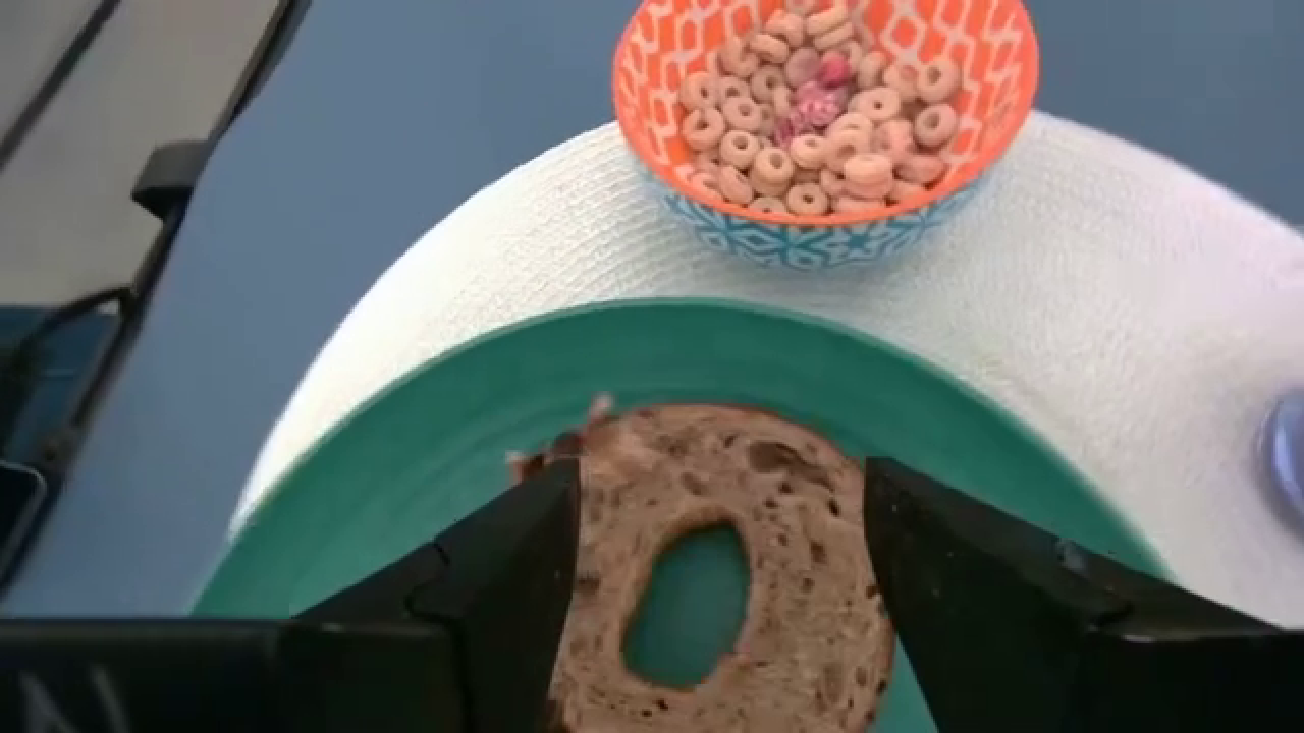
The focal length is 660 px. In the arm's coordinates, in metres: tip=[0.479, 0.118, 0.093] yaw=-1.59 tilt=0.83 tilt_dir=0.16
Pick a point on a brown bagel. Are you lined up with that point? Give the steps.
Brown bagel: at (703, 560)
Going straight down, the gripper lands at: (742, 548)
Gap right in the image: about -0.011 m
Gap up in the image: about 0.000 m
Image right, in the arm's axes = (cos(yaw), sin(yaw)) = (cos(-1.59), sin(-1.59)) = (-0.019, -1.000)
Image up, in the arm's axes = (-sin(yaw), cos(yaw)) = (1.000, -0.019)
Move = gap right * image right + gap up * image up = -0.011 * (-0.019, -1.000) + 0.000 * (1.000, -0.019) = (0.000, 0.011) m
Target = tip + move = (0.479, 0.118) + (0.000, 0.011) = (0.479, 0.129) m
Length of the move = sqrt(0.000^2 + 0.011^2) = 0.011 m
Lined up (within 0.02 m)? 0.011 < 0.02, so yes
